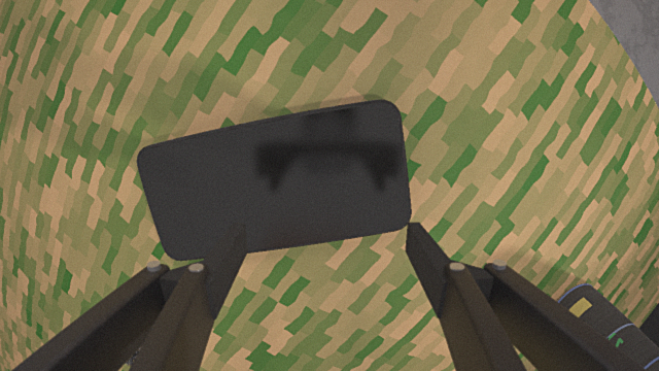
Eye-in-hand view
From where the picture was taken, the spot at 110,138 is about 178 mm away.
The photo places the spot at 11,11 at a depth of 147 mm.
As far as I can tell, the phone @ 281,180 is 178 mm from the camera.
The camera is separated from the can @ 611,324 by 157 mm.
